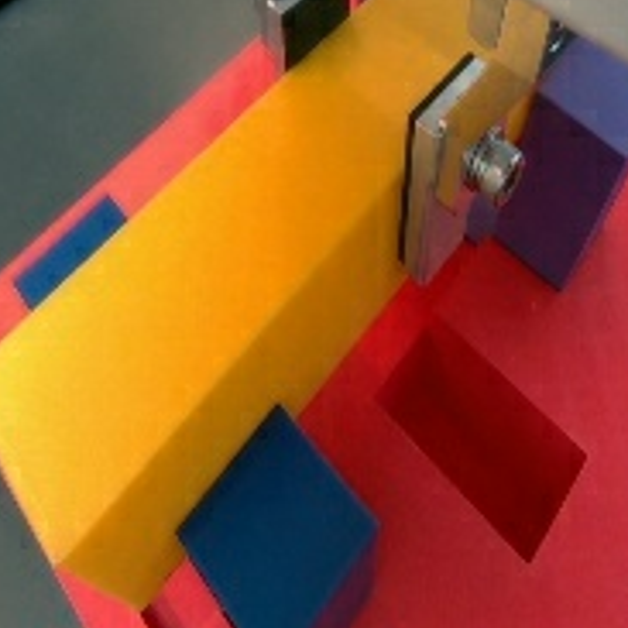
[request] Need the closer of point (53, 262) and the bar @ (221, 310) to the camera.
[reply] the bar @ (221, 310)
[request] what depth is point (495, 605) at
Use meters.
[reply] About 0.151 m from the camera.
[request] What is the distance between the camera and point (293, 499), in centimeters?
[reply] That's 11.4 cm.
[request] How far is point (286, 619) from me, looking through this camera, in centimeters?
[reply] Around 10.5 cm.
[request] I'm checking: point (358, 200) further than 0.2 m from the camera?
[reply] no
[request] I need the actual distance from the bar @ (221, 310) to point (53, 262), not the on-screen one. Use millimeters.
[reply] Roughly 64 mm in a straight line.
